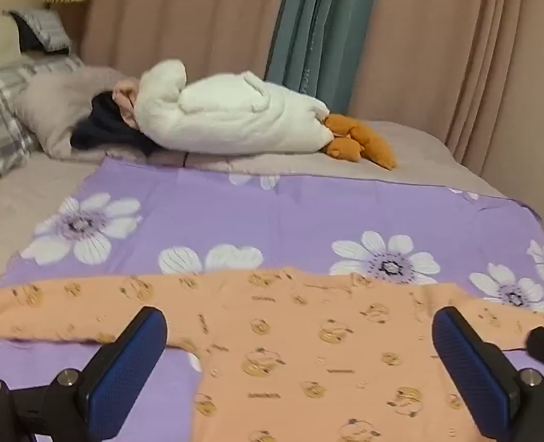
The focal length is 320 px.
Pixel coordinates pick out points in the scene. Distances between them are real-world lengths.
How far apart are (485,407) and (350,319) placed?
0.33m

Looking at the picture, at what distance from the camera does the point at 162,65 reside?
66.7 centimetres

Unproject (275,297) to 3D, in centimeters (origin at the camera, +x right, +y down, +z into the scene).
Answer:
(0.3, 10.0, 40.6)

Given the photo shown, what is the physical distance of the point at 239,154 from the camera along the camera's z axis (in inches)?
30.08

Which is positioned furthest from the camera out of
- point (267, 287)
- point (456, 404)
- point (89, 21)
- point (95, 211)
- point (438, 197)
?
point (89, 21)

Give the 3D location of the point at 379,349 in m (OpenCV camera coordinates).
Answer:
(0.123, 0.152, 0.336)

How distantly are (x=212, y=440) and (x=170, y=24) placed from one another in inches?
62.80

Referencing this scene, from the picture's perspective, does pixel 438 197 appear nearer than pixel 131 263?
No

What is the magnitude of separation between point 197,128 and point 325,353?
561mm

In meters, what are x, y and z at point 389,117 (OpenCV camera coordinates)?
(0.577, -0.514, 1.437)

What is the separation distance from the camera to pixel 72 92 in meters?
0.76

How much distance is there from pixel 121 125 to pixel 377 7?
1218mm

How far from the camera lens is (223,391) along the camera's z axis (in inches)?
11.17

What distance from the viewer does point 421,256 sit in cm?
50.2

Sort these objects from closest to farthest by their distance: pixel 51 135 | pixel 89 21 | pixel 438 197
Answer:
1. pixel 438 197
2. pixel 51 135
3. pixel 89 21

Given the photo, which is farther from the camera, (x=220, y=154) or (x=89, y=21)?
(x=89, y=21)

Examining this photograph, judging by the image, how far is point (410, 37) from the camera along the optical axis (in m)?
1.23

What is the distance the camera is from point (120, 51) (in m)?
1.31

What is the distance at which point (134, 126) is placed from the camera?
73.0 centimetres

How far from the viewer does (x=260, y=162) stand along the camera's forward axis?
74.8cm

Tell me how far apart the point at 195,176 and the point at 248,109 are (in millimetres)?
191

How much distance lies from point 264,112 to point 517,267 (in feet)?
2.10

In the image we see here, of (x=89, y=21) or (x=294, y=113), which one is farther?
(x=89, y=21)
